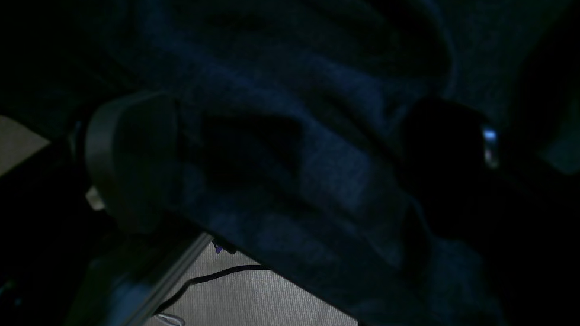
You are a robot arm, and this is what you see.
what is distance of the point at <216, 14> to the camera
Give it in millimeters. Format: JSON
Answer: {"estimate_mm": 131}
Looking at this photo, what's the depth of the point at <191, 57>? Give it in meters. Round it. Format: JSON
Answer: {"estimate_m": 0.13}
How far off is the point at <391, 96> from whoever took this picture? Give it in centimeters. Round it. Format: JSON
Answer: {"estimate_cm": 13}
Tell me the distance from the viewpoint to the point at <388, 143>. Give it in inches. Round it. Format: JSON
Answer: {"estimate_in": 5}
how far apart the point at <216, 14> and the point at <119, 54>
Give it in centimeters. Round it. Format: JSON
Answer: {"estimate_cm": 5}
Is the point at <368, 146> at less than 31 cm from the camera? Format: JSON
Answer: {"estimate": true}
